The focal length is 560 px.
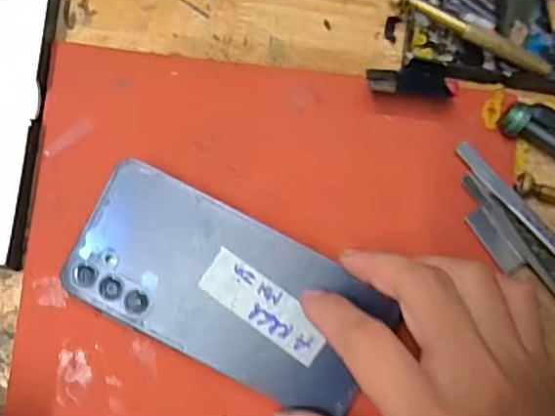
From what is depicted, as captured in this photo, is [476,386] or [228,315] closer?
[476,386]

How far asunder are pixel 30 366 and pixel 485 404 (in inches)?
8.49

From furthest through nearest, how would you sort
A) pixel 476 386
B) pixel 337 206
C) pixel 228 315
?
pixel 337 206, pixel 228 315, pixel 476 386

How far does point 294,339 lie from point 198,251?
0.064 metres

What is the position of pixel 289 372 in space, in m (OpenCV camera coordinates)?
(0.006, 0.082, 0.269)

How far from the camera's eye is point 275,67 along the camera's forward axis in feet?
1.064

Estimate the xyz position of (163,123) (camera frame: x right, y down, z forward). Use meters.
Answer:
(-0.061, -0.043, 0.311)

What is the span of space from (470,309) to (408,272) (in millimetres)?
29

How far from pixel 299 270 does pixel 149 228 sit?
0.077 m

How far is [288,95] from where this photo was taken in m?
0.319

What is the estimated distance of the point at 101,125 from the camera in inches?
12.04

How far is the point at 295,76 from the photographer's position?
1.056ft

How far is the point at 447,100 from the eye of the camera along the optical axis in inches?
12.77

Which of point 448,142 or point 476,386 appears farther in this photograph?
point 448,142

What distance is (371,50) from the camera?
0.335 metres

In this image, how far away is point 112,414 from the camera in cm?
27.0

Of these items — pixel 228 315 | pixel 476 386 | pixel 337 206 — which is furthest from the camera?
pixel 337 206

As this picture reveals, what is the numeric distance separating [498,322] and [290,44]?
19.0 centimetres

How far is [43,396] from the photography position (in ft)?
0.880

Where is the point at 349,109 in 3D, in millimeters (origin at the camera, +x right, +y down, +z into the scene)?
(38, -50, 319)

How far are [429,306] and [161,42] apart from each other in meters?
0.206

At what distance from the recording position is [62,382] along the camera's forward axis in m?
0.271

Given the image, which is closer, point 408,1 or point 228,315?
point 228,315
